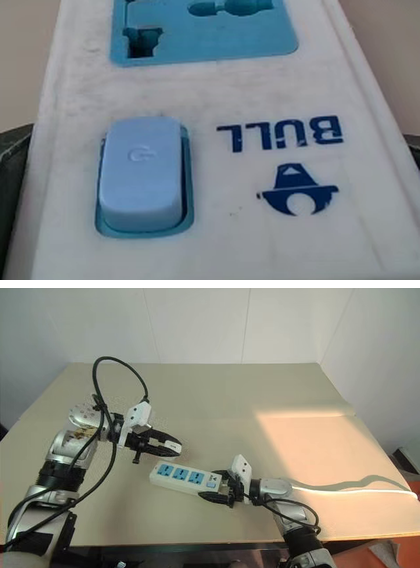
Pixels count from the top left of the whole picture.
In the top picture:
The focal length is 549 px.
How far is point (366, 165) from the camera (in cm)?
7.1
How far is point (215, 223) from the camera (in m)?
0.067
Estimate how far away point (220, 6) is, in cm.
10.2
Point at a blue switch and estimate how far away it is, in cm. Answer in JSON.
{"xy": [139, 175], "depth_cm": 6.9}
